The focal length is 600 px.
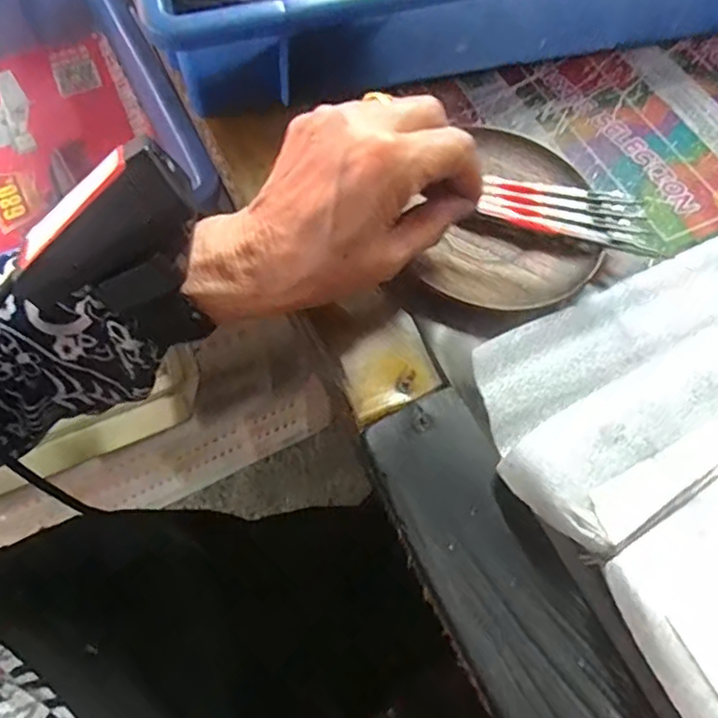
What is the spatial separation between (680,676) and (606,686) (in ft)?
0.09

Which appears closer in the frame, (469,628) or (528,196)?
(469,628)

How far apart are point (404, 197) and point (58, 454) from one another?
0.28 metres

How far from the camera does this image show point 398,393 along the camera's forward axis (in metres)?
0.28

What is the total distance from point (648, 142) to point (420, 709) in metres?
0.63

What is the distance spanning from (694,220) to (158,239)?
28.7cm

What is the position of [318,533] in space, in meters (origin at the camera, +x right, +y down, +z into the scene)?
(-0.028, 0.113, 0.421)

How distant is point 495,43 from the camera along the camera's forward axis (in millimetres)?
340

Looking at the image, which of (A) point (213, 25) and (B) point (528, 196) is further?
(B) point (528, 196)

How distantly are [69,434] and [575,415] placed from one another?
0.30 m

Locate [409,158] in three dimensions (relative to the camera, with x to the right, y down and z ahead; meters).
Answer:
(0.019, -0.077, 0.223)

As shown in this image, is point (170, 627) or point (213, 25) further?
point (170, 627)

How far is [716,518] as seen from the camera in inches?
9.53

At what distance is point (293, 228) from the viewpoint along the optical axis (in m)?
0.23

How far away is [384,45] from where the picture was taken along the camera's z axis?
0.32 metres

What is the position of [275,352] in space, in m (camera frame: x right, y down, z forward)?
(-0.076, -0.010, 0.548)

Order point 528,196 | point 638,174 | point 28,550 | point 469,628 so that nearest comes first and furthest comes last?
point 469,628 → point 528,196 → point 638,174 → point 28,550

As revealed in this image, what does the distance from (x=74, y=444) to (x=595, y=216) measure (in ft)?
1.10

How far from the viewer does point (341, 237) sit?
0.757 ft

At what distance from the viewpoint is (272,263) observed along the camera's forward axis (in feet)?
0.77

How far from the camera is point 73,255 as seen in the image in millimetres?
207

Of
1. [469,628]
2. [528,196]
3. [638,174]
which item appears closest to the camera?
[469,628]

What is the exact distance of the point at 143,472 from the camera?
766 millimetres
